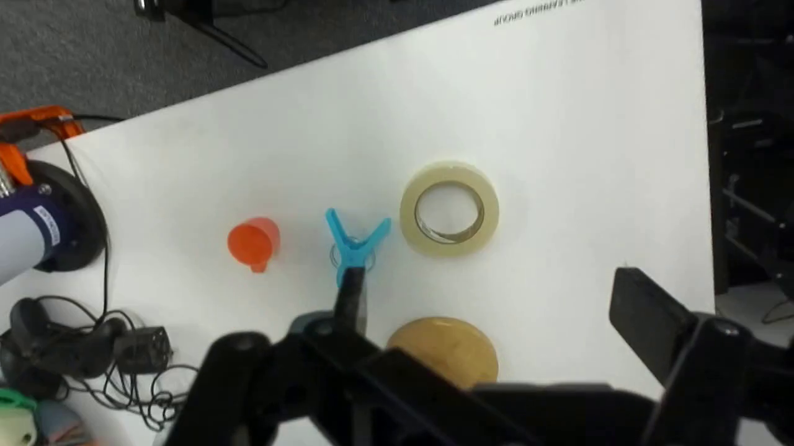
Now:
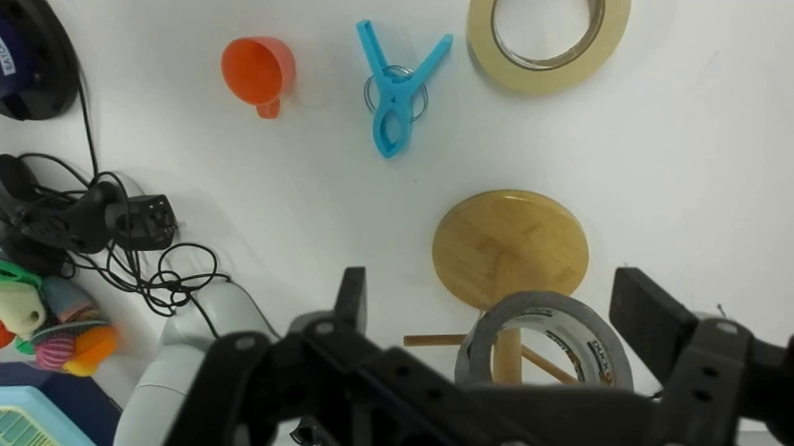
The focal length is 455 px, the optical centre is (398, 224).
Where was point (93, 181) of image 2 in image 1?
[102, 317]
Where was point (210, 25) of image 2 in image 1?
[218, 210]
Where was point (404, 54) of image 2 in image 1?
[358, 230]
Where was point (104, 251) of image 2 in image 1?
[103, 376]
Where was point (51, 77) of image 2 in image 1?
[84, 242]
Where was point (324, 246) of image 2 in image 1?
hidden
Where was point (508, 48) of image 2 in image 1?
[428, 227]
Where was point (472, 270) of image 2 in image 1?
hidden
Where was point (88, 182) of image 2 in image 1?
[97, 318]
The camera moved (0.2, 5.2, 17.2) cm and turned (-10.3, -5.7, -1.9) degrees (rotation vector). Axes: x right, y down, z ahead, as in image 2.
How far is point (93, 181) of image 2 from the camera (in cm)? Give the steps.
Match in image 1: (102, 317)
Lens distortion: small
Corrected for the turn = (102, 317) rotated by (10.3, 5.7, 1.9) degrees = (166, 223)
Shift in x = 166 - 93 = 73 px
Pixels from centre = 166 - 398 = -232 px
Depth = (focal length * move right - pixels from centre * move ahead) / shift = (455 * 0.2 - (-232) * 17.2) / 73 = (91 - (-3990.4)) / 73 = 4081.4 / 73 = 55.9 cm
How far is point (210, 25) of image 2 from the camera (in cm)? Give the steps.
Match in image 1: (218, 210)
Lens distortion: small
Corrected for the turn = (218, 210) rotated by (10.3, 5.7, 1.9) degrees = (267, 123)
Shift in y = 123 - 25 = 98 px
Pixels from centre = 123 - 224 = -101 px
Depth = (focal length * move down - pixels from centre * move ahead) / shift = (455 * 5.2 - (-101) * 17.2) / 98 = (2366 - (-1737.2)) / 98 = 4103.2 / 98 = 41.9 cm
